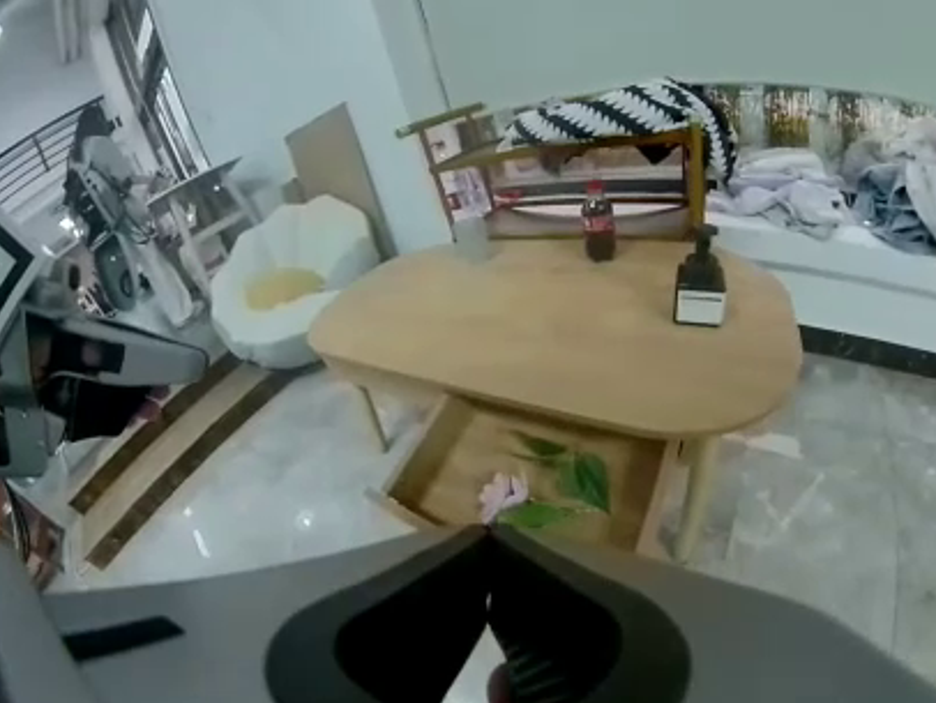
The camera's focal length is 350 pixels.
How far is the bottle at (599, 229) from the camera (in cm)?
66.5
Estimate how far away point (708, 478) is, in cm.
47.8
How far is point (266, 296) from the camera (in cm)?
145.4
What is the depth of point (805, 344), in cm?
87.9
